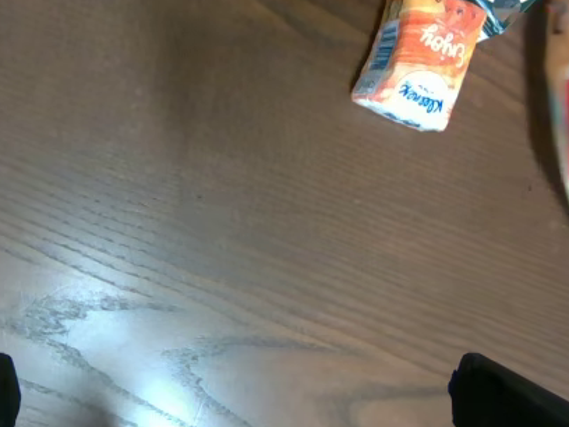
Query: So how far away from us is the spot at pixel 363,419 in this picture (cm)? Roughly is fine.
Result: 32 centimeters.
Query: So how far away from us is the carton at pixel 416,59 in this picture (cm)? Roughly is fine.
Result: Roughly 26 centimeters from the viewpoint.
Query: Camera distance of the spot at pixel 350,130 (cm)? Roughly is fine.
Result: The depth is 29 centimeters.
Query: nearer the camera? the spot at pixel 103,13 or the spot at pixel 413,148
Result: The spot at pixel 103,13, I think.
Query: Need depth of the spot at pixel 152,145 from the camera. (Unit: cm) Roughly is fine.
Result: Looks like 26 centimeters.
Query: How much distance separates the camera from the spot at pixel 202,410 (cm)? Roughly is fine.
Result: About 29 centimeters from the camera.
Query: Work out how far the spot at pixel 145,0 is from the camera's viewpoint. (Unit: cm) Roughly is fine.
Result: The camera is 25 centimeters from the spot at pixel 145,0.
